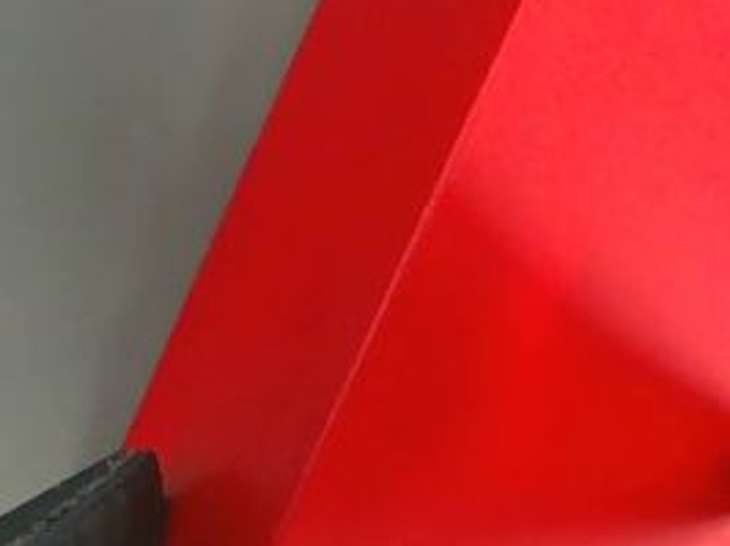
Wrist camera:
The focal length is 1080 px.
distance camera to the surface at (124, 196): 16.6 centimetres.
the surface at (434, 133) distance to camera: 12.3 centimetres.
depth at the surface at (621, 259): 13.0 centimetres.
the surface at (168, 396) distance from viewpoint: 16.4 centimetres.
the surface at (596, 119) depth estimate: 12.5 centimetres.
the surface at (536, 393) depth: 12.9 centimetres.
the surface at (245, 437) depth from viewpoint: 13.6 centimetres.
